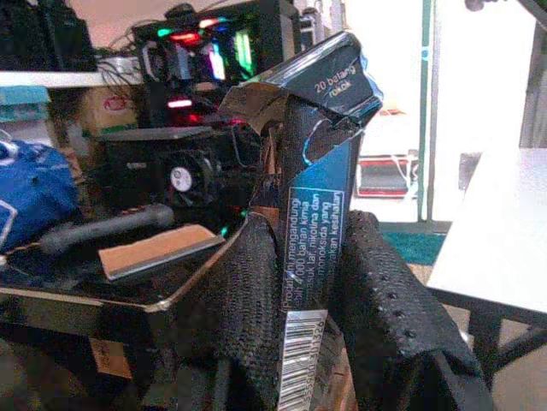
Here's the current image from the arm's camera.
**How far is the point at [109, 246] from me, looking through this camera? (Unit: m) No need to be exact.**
0.54 m

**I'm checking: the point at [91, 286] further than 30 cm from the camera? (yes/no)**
yes

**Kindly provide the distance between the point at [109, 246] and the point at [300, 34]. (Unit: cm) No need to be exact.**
73 cm

